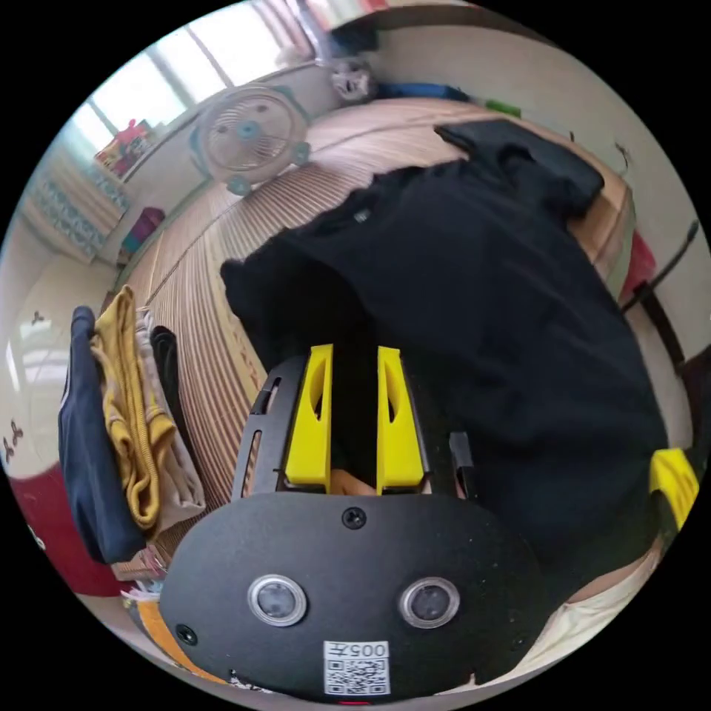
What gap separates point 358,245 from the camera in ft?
0.793

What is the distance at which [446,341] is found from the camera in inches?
7.25

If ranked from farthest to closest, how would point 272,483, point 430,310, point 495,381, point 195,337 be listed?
point 195,337 → point 430,310 → point 495,381 → point 272,483

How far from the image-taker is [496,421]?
148 mm

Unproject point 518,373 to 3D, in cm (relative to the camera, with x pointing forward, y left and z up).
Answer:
(15.7, -14.8, -1.3)

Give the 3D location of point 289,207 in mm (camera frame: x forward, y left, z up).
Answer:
(332, 132, 299)

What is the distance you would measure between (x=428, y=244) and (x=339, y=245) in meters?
0.113

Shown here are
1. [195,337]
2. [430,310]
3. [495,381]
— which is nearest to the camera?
[495,381]

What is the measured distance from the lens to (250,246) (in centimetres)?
31.9

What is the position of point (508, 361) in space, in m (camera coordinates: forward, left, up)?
(0.164, -0.140, -0.001)

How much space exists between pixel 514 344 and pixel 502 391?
5.0cm

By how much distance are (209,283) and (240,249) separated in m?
0.084

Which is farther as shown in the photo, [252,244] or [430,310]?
[252,244]

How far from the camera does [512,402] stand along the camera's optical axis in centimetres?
14.9

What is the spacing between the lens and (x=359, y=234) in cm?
24.9

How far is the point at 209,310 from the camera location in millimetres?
290

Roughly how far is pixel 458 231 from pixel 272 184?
50.3 cm

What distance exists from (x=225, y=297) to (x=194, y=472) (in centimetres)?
26.0

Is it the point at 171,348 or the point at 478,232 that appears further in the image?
the point at 171,348

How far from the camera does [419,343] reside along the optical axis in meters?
0.189

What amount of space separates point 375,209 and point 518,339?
254 mm

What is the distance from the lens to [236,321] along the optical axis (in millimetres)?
266

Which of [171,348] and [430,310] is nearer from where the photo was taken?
[430,310]
